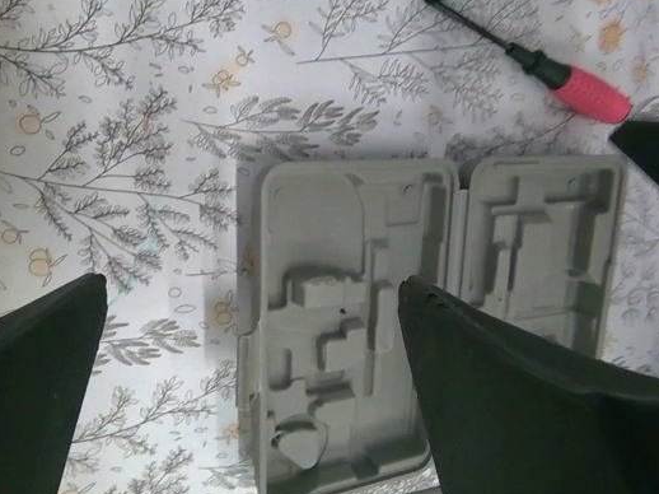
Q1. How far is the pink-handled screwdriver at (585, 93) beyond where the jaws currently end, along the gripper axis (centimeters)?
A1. 17.4cm

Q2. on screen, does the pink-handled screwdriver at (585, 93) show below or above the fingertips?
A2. above

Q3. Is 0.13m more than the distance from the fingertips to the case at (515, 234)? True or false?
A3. false

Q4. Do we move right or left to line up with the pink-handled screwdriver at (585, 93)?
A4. right

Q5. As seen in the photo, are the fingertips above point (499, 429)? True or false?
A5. true

